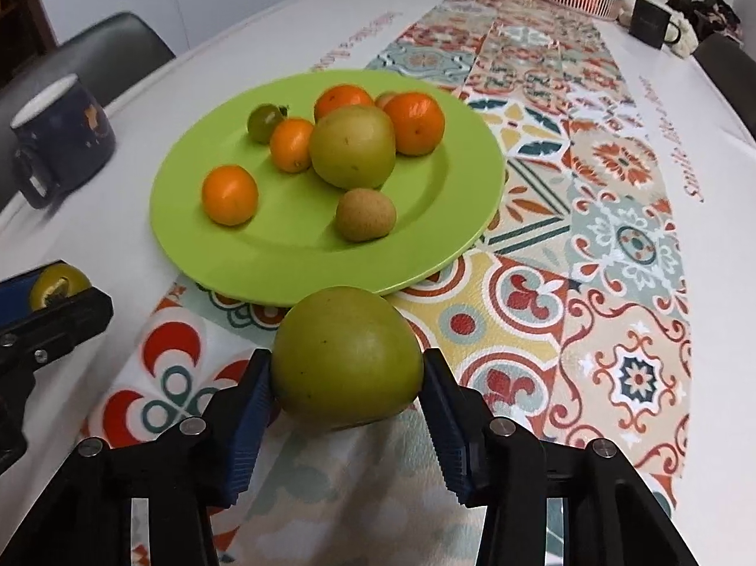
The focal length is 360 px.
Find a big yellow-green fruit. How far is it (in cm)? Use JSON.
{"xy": [346, 357], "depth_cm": 9.3}
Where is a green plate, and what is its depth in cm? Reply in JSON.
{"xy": [290, 254], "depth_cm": 17.6}
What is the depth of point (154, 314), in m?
0.17
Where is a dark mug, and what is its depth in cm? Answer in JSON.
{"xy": [64, 134], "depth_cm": 21.5}
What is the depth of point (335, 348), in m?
0.09
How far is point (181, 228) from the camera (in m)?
0.18
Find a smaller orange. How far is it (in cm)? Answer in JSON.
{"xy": [228, 192], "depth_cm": 17.9}
